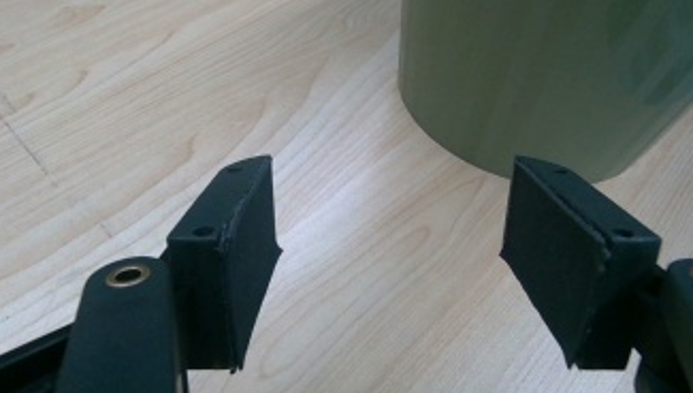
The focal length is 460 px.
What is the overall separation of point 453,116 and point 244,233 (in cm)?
18.4

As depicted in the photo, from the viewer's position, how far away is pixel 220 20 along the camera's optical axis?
334 mm

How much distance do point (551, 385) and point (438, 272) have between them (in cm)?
6.6

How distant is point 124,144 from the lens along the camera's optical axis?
0.26 meters

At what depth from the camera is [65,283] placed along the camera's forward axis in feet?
0.68

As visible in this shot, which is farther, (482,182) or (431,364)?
(482,182)

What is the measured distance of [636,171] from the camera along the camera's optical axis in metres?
0.26

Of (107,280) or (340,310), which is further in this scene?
(340,310)

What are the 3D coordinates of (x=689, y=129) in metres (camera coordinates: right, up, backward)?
(0.218, 0.043, -0.286)

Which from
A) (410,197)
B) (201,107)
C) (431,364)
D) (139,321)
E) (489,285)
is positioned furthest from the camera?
(201,107)

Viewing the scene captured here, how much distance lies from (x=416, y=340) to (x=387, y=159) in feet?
0.34

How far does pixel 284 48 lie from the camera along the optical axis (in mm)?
318

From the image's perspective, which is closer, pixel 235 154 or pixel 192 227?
pixel 192 227

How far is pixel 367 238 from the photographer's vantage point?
0.749ft

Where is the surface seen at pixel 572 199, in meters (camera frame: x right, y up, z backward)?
(0.041, -0.001, -0.084)

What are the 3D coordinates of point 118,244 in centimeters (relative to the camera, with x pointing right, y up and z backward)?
(-10.8, -2.3, -22.1)

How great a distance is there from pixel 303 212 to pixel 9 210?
0.473ft

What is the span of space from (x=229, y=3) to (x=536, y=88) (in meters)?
0.25

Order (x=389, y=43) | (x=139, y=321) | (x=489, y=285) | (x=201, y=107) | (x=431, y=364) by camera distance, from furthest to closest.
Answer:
(x=389, y=43) > (x=201, y=107) > (x=489, y=285) > (x=431, y=364) > (x=139, y=321)

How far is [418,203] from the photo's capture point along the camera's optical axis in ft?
0.79

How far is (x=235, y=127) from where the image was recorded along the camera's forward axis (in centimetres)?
27.0

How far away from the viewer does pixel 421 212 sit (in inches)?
9.38

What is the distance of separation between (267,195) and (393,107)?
0.20 metres
